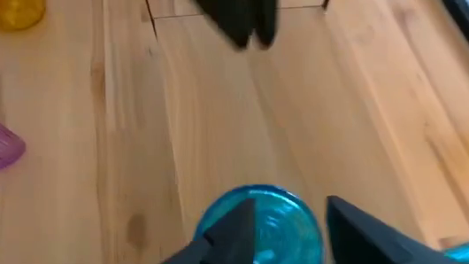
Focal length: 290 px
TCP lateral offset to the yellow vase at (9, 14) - left by 12.0 inches
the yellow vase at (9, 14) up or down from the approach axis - up
